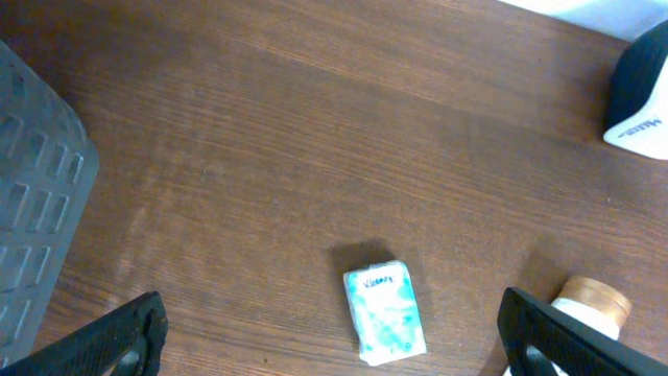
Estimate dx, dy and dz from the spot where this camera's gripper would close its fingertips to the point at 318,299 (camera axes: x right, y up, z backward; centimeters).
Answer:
(-1.4, -6.4, -20.4)

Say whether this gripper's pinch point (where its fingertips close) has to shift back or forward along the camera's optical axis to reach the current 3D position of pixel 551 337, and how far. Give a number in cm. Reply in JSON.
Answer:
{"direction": "back", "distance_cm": 2.4}

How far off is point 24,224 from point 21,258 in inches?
0.95

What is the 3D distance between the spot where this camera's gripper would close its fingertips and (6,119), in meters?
0.204

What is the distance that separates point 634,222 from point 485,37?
0.836 feet

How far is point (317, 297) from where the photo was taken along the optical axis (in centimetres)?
29.9

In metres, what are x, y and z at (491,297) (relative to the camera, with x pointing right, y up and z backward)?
(0.147, -0.102, -0.319)

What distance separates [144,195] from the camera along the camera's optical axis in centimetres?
29.8

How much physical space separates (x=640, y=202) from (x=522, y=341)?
0.398m

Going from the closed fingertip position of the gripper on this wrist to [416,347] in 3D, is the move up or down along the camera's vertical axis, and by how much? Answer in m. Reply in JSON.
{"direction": "down", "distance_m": 0.096}

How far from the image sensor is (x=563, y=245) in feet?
1.113

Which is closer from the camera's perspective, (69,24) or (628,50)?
(69,24)

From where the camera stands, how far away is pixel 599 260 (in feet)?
1.119

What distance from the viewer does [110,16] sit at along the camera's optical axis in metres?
0.329

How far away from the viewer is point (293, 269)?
30.2 cm

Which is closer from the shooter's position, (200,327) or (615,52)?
(200,327)

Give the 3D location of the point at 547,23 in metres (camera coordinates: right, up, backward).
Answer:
(0.249, 0.194, -0.394)

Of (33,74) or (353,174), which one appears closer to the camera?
(33,74)

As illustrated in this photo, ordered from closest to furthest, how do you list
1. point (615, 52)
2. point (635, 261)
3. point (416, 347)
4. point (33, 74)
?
1. point (33, 74)
2. point (416, 347)
3. point (635, 261)
4. point (615, 52)

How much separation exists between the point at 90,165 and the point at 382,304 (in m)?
0.265

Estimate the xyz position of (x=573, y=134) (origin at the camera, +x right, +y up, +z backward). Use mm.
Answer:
(260, 60, -368)

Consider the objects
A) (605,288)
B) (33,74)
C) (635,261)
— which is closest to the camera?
(33,74)

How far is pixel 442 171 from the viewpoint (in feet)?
1.113

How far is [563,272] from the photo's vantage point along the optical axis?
1.094 feet

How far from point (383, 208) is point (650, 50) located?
30.3cm

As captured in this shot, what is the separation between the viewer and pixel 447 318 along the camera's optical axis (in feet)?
1.016

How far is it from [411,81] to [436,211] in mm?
138
